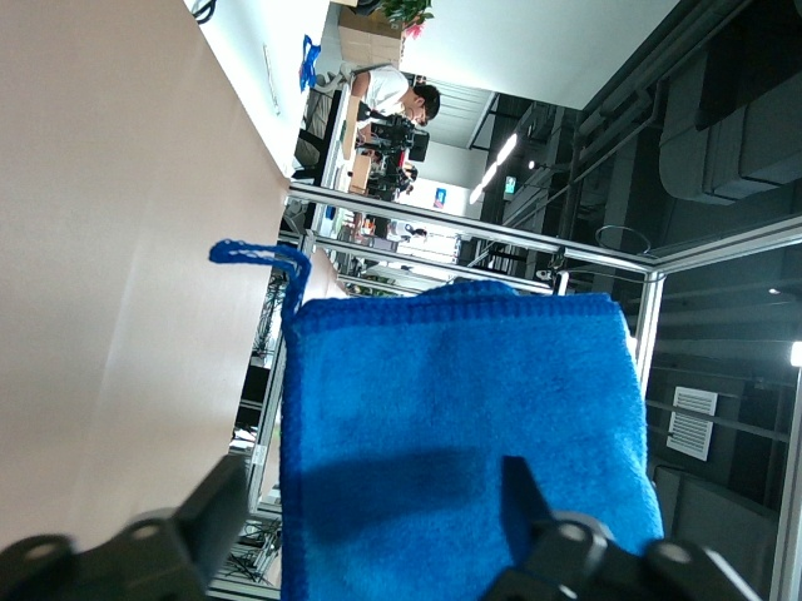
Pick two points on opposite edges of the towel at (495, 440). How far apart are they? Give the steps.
True size ≈ 11.3 cm
Edges: (282, 440), (645, 440)
Size in the image = 645 - 282 = 363 px
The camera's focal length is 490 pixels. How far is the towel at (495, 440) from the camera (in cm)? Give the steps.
Distance = focal length · true size / size in the image = 490 · 11.3 / 363 = 15.3 cm
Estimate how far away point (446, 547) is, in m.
0.143
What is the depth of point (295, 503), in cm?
14.2
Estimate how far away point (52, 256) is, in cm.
50.0
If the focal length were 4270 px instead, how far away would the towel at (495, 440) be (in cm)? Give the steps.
Distance = focal length · true size / size in the image = 4270 · 11.3 / 363 = 132.9 cm
